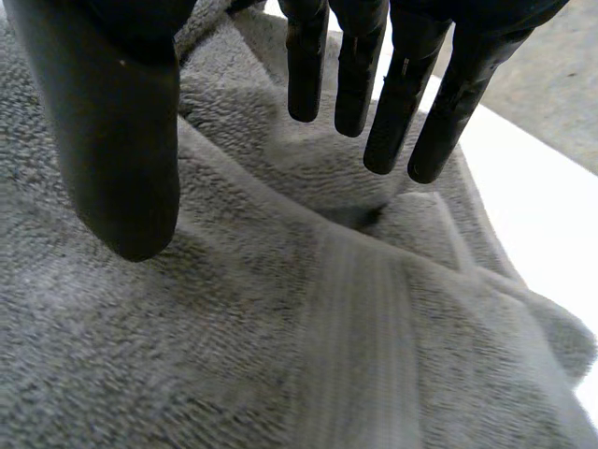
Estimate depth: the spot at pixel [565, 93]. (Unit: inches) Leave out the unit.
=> 22.2
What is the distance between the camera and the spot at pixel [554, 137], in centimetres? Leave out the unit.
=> 57.9
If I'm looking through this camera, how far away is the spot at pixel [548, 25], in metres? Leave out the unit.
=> 0.583
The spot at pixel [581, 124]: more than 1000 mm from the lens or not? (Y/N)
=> N
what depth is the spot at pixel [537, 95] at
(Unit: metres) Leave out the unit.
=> 0.599
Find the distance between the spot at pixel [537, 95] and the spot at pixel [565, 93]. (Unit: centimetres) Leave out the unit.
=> 4.1
